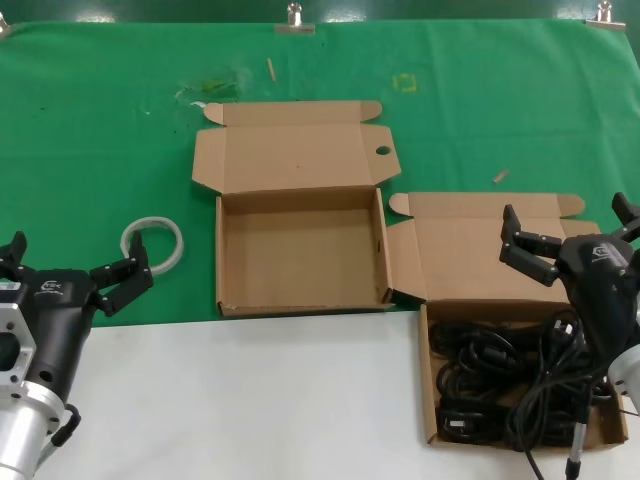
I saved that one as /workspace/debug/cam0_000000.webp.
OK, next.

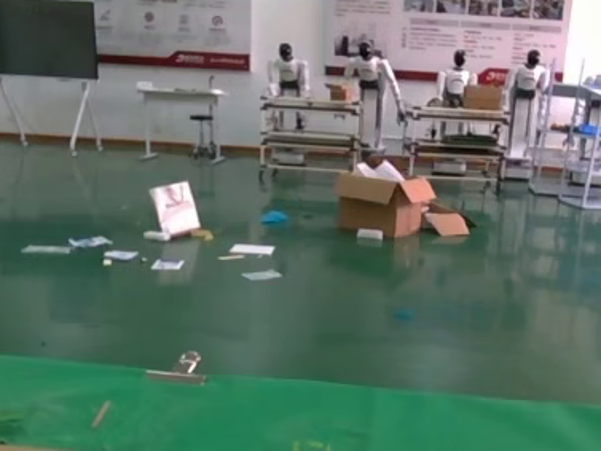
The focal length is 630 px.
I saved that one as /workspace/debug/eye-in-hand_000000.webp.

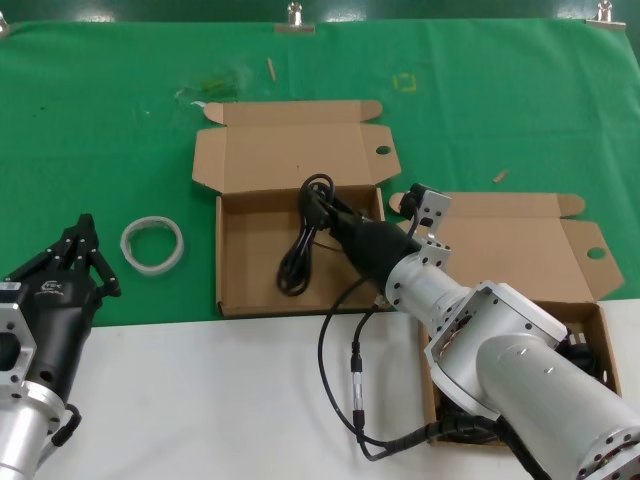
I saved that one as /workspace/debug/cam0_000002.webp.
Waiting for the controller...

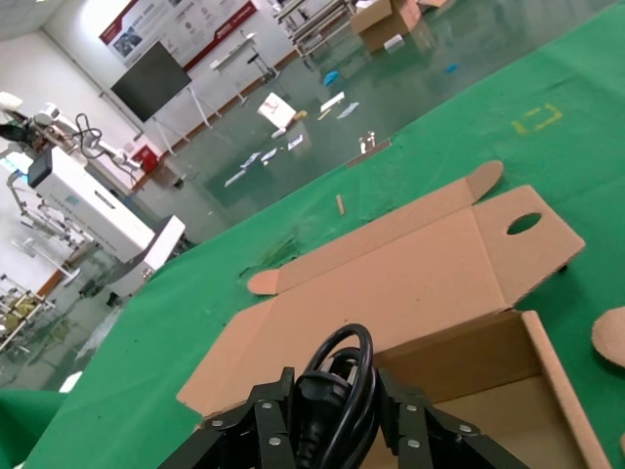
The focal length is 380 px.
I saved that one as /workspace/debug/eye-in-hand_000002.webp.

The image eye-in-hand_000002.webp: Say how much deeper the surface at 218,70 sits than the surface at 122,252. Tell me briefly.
Roughly 4.17 m farther from the camera.
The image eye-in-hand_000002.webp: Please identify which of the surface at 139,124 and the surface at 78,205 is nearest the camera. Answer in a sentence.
That would be the surface at 78,205.
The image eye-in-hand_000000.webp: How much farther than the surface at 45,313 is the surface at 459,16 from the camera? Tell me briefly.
3.84 m more distance.
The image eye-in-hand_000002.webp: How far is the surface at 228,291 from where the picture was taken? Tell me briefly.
About 0.53 m.
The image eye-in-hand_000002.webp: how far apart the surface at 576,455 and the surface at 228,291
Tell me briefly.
approx 0.43 m
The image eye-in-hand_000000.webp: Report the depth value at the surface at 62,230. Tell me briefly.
Estimated at 4.35 m.
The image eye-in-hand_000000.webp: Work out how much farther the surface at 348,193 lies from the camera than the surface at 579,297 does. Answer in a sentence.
My estimate is 0.99 m.
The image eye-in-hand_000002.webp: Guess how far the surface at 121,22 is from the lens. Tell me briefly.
Approximately 6.76 m.
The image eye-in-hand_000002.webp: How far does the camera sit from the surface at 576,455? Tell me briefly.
Approximately 0.18 m.
